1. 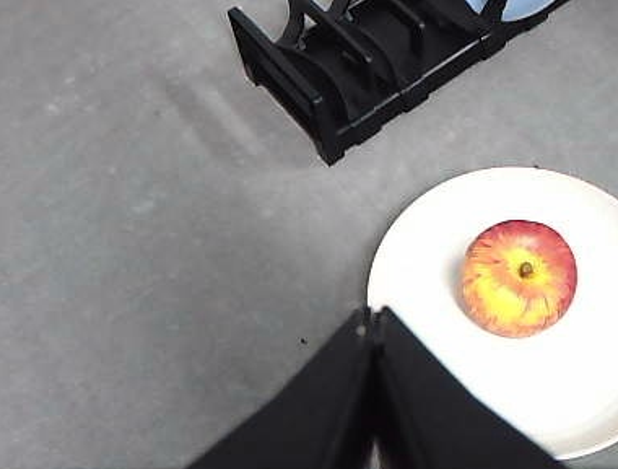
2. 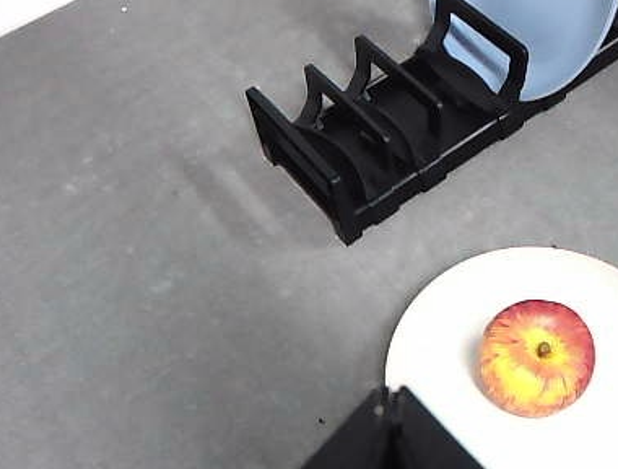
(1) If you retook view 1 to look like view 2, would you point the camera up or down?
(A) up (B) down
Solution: (A) up
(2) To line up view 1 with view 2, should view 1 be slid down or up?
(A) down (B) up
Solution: (A) down
